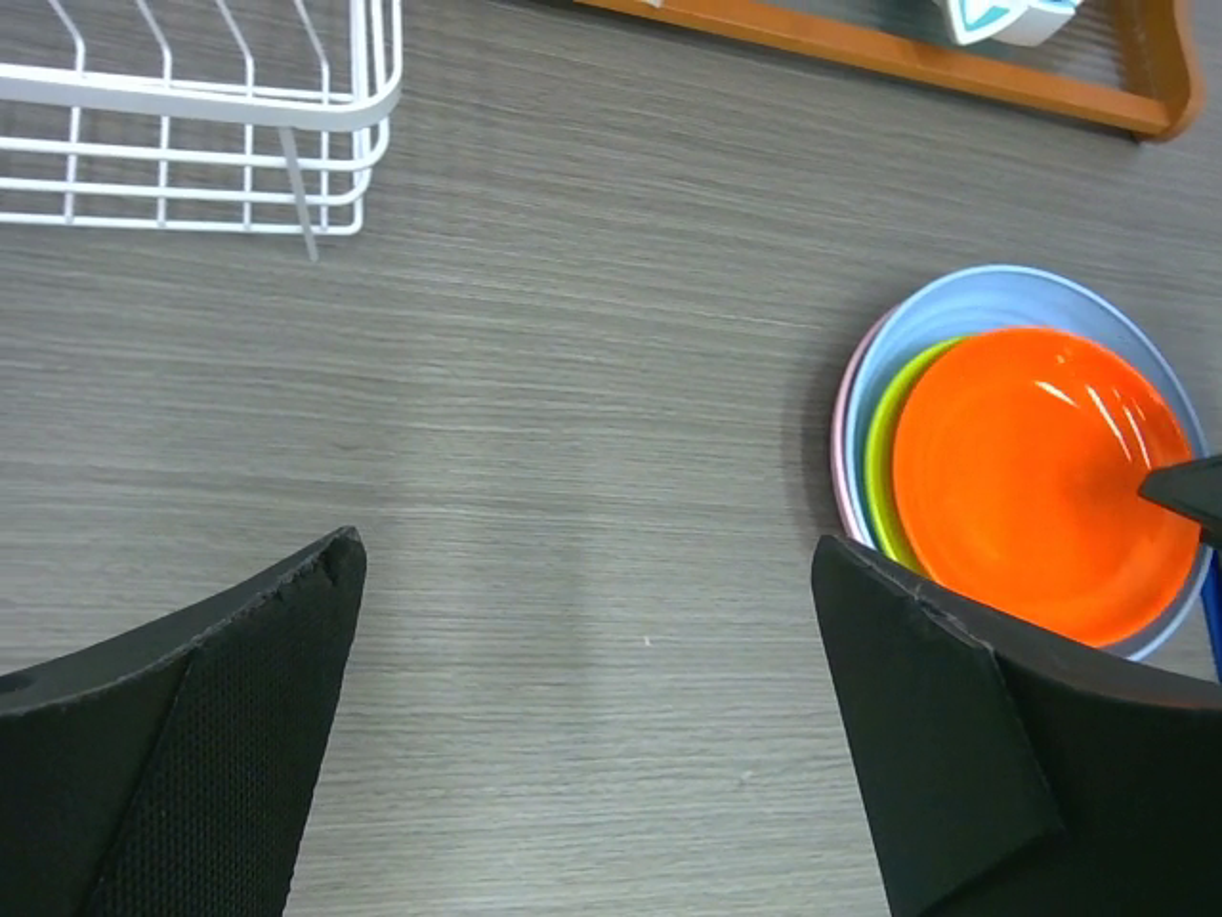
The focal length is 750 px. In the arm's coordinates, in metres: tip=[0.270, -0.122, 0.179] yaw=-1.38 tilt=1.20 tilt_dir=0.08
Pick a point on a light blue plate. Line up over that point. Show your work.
Light blue plate: at (986, 297)
Spot straight below the gripper: (490, 630)
Offset right in the picture ≈ 0.235 m
Offset up in the picture ≈ 0.164 m
Picture right, in the arm's axes = (cos(yaw), sin(yaw)) = (cos(-1.38), sin(-1.38)) = (0.190, -0.982)
Picture up, in the arm's axes = (-sin(yaw), cos(yaw)) = (0.982, 0.190)
Move = offset right · picture right + offset up · picture up = 0.235 · (0.190, -0.982) + 0.164 · (0.982, 0.190) = (0.206, -0.200) m
Target = tip + move = (0.270, -0.122) + (0.206, -0.200) = (0.476, -0.322) m
Length of the move = √(0.206² + (-0.200)²) = 0.287 m
Lined up before the move (within 0.02 m)? 0.287 ≥ 0.02, so no
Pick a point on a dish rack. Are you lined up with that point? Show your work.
Dish rack: at (197, 115)
Spot straight below the gripper: (490, 630)
Offset right in the picture ≈ -0.103 m
Offset up in the picture ≈ 0.130 m
Picture right, in the arm's axes = (cos(yaw), sin(yaw)) = (cos(-1.38), sin(-1.38)) = (0.190, -0.982)
Picture up, in the arm's axes = (-sin(yaw), cos(yaw)) = (0.982, 0.190)
Move = offset right · picture right + offset up · picture up = -0.103 · (0.190, -0.982) + 0.130 · (0.982, 0.190) = (0.108, 0.126) m
Target = tip + move = (0.270, -0.122) + (0.108, 0.126) = (0.378, 0.004) m
Length of the move = √(0.108² + 0.126²) = 0.166 m
Lined up (within 0.02 m)? 0.166 ≥ 0.02, so no
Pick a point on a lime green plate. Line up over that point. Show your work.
Lime green plate: at (881, 440)
Spot straight below the gripper: (490, 630)
Offset right in the picture ≈ 0.169 m
Offset up in the picture ≈ 0.084 m
Picture right, in the arm's axes = (cos(yaw), sin(yaw)) = (cos(-1.38), sin(-1.38)) = (0.190, -0.982)
Picture up, in the arm's axes = (-sin(yaw), cos(yaw)) = (0.982, 0.190)
Move = offset right · picture right + offset up · picture up = 0.169 · (0.190, -0.982) + 0.084 · (0.982, 0.190) = (0.115, -0.150) m
Target = tip + move = (0.270, -0.122) + (0.115, -0.150) = (0.385, -0.272) m
Length of the move = √(0.115² + (-0.150)²) = 0.189 m
Lined up before the move (within 0.02 m)? 0.189 ≥ 0.02, so no
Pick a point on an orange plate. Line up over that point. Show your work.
Orange plate: at (1033, 434)
Spot straight below the gripper: (490, 630)
Offset right in the picture ≈ 0.258 m
Offset up in the picture ≈ 0.096 m
Picture right, in the arm's axes = (cos(yaw), sin(yaw)) = (cos(-1.38), sin(-1.38)) = (0.190, -0.982)
Picture up, in the arm's axes = (-sin(yaw), cos(yaw)) = (0.982, 0.190)
Move = offset right · picture right + offset up · picture up = 0.258 · (0.190, -0.982) + 0.096 · (0.982, 0.190) = (0.143, -0.235) m
Target = tip + move = (0.270, -0.122) + (0.143, -0.235) = (0.413, -0.357) m
Length of the move = √(0.143² + (-0.235)²) = 0.275 m
Lined up before the move (within 0.02 m)? 0.275 ≥ 0.02, so no
